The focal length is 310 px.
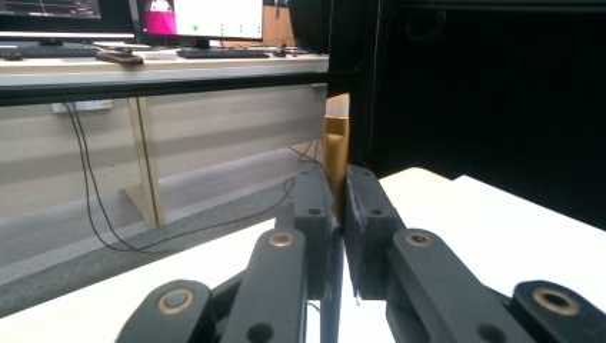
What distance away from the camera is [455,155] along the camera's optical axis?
52.67 inches

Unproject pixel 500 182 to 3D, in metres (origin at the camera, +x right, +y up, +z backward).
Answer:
(0.774, -0.043, -1.205)

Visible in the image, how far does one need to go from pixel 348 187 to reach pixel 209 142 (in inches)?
59.77

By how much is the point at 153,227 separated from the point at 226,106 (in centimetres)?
69.8

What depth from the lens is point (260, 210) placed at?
68.99 inches

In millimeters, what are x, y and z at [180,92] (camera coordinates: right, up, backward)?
(-367, 237, -925)

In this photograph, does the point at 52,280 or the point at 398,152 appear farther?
the point at 398,152

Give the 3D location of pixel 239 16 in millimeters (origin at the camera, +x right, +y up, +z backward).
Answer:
(-334, 811, -1613)

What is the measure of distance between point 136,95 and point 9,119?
49.9 centimetres

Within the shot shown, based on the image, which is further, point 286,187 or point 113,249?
point 286,187

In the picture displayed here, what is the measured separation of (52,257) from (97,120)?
0.63m

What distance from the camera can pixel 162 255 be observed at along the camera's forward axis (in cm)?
136.8

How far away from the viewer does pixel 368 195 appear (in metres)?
0.09

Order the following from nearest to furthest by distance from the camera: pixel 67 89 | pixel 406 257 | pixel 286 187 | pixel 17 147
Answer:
pixel 406 257, pixel 67 89, pixel 17 147, pixel 286 187

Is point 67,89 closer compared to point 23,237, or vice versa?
point 67,89

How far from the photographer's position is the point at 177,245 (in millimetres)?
1437

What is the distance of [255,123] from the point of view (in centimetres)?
166.6

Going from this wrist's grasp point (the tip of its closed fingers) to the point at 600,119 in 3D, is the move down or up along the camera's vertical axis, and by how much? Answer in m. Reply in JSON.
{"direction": "up", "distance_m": 0.164}

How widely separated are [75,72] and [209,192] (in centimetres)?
93.1

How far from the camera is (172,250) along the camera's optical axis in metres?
1.40

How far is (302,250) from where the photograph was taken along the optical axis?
0.221ft

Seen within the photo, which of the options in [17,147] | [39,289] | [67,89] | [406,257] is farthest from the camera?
[39,289]

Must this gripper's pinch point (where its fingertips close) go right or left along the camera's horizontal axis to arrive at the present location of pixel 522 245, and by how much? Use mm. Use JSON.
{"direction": "right", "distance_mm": 286}

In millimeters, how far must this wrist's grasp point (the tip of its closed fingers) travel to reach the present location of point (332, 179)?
11

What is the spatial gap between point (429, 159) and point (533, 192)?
435 millimetres

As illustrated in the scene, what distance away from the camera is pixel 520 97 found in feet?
3.56

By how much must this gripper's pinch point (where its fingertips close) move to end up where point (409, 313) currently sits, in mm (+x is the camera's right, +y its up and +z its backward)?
(14, -24, 45)
